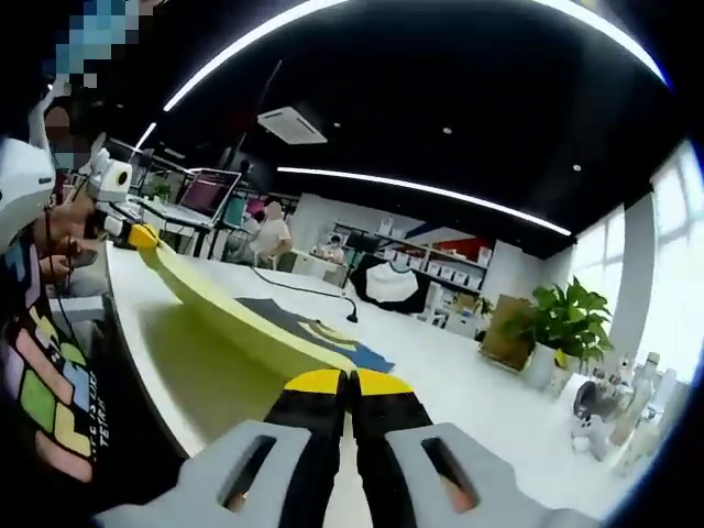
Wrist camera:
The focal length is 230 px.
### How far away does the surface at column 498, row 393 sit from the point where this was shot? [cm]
About 38.8 cm.

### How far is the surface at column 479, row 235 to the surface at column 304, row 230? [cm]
About 453.3 cm.

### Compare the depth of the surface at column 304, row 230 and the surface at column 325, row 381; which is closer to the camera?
The surface at column 325, row 381.

